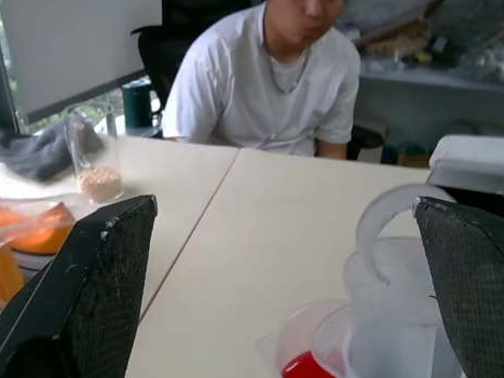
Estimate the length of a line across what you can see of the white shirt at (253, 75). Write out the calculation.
True size ≈ 41.1 cm
Edge pixels: (180, 67), (357, 88)
Apparent size = √((357 − 180)² + (88 − 67)²) = 178 px
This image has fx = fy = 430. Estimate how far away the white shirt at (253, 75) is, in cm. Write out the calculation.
Distance = focal length × true size ÷ apparent size = 430 × 41.1 ÷ 178 = 99.3 cm
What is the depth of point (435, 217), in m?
0.095
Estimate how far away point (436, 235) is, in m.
0.093
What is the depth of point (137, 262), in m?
0.089
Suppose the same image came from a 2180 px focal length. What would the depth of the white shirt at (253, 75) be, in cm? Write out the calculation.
Distance = focal length × true size ÷ apparent size = 2180 × 41.1 ÷ 178 = 503.4 cm
